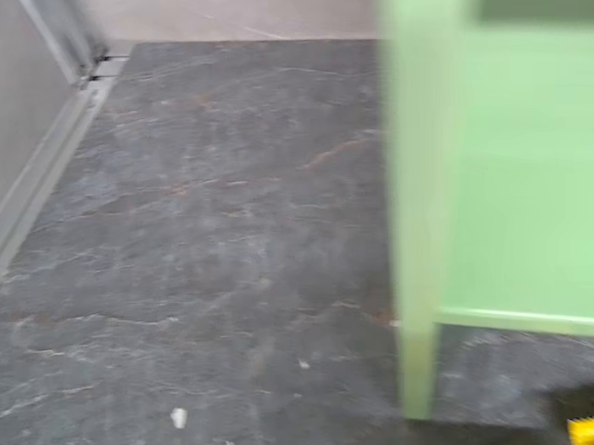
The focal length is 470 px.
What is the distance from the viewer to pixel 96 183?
393 mm

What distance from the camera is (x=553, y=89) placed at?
185 millimetres

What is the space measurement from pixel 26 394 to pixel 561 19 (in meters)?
0.349

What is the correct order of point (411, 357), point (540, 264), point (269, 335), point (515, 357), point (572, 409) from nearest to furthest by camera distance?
point (540, 264) → point (411, 357) → point (572, 409) → point (515, 357) → point (269, 335)

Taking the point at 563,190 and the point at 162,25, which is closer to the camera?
the point at 563,190

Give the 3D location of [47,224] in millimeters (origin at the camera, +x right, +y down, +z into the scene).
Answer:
(-176, 1, 378)

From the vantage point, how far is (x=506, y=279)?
0.462 ft

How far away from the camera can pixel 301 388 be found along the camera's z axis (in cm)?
26.6

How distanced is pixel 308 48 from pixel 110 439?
0.338 meters

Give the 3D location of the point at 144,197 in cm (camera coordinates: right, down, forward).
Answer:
(-10.9, -1.8, 37.6)

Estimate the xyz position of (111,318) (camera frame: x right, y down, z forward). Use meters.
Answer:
(-0.112, 0.056, 0.320)

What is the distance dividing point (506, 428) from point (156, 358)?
202 millimetres

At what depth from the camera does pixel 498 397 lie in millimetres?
239

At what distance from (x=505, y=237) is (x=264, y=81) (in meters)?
0.323

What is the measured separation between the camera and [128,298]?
1.068ft

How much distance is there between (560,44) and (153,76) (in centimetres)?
36.6

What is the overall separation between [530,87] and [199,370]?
0.746 ft

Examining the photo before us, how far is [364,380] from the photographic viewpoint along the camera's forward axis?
0.260 meters

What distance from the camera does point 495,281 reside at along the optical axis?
5.56 inches

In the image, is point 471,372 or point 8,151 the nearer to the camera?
point 471,372

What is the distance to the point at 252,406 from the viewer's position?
0.266 metres

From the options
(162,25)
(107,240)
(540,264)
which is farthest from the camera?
(162,25)

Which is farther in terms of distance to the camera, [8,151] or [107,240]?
[8,151]
